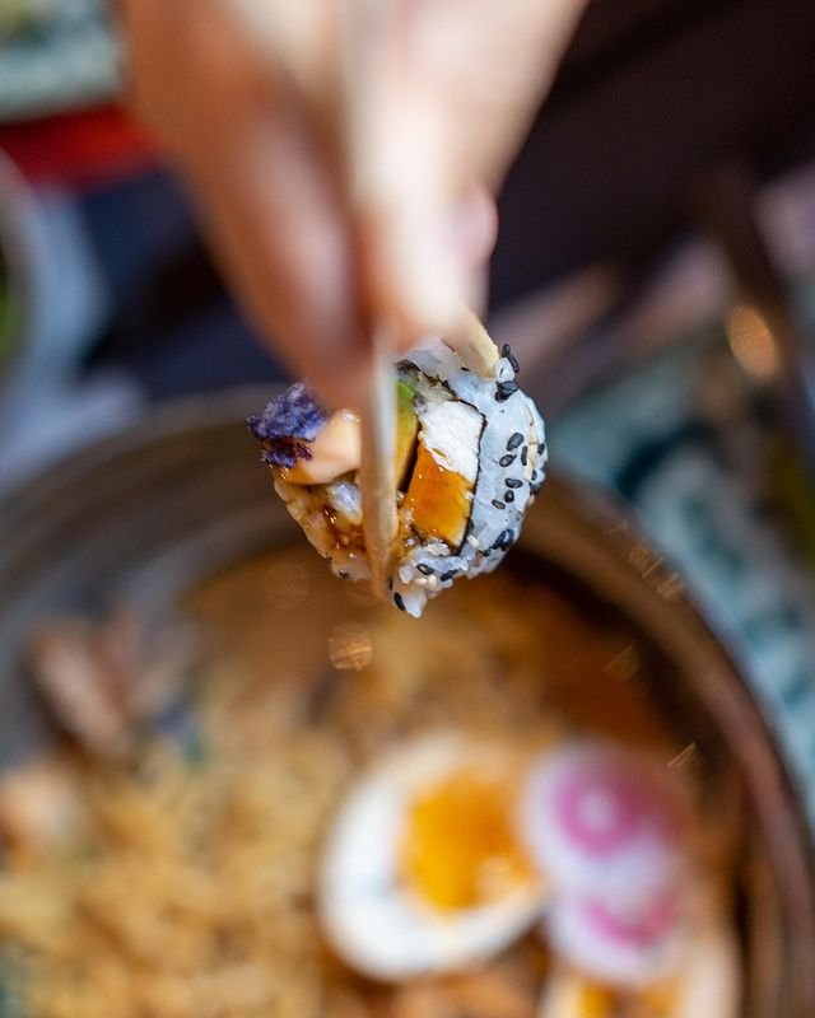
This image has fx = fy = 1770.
Work out how far the egg yolk at pixel (464,843) is from the camera's viewpoint.
~44.8 cm

distance from camera to the purple garnish?
~25.0 cm

Find out if pixel (474,449) is farther than 12 cm from the camera
yes

Depth of the avocado slice at pixel (405,433) from the viewer?
~24.8 cm

Pixel (457,18) is it farther from camera than pixel (675,267)?
no

